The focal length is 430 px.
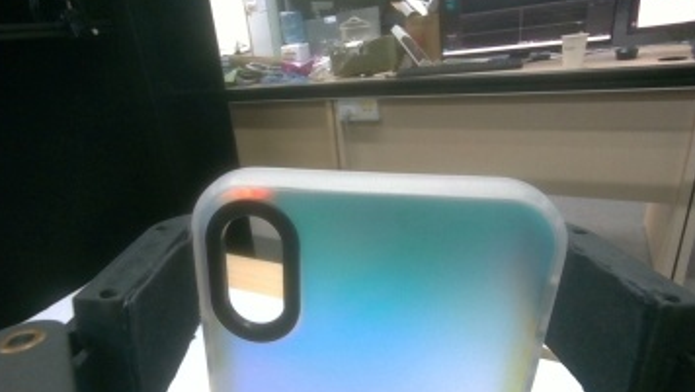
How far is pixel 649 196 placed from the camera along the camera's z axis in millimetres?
1427

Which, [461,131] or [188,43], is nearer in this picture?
[188,43]

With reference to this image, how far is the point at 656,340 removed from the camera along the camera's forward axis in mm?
73

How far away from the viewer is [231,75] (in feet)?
6.33

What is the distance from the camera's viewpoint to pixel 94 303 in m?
0.07

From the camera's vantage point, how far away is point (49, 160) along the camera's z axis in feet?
3.83

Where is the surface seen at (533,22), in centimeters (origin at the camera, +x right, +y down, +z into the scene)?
(69.4, -65.0, 164.3)

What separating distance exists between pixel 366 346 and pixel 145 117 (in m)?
1.52

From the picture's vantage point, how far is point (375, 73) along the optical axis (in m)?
1.74

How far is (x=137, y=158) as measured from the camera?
1453 millimetres

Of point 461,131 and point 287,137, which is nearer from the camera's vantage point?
point 461,131

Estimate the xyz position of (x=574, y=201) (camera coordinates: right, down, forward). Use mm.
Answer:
(1160, 32, 2233)

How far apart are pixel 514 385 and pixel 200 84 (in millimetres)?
1468

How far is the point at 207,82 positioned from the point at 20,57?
1.671 feet

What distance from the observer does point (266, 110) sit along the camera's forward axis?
1.85 metres

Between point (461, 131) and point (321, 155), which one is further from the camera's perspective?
point (321, 155)

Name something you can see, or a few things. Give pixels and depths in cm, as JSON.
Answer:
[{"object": "phone case", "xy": [379, 307], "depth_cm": 8.0}]

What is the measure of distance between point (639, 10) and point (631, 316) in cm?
184.5
